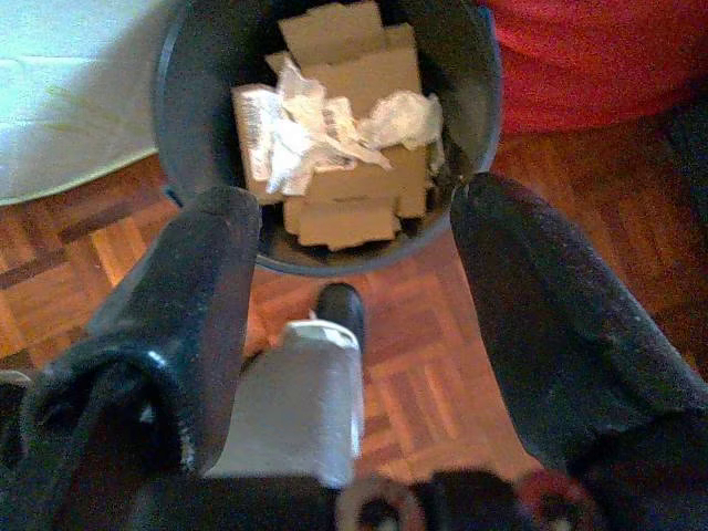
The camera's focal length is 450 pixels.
the black bin at <177, 123> z distance from camera - 0.403 meters
point <407, 184> z distance from camera - 0.474 meters
point <511, 172> z distance from camera - 0.655 meters
point <429, 435> z distance from camera - 0.640 meters
point <389, 49> z distance from camera - 0.462 meters
point <30, 25> z distance from camera - 0.336 meters
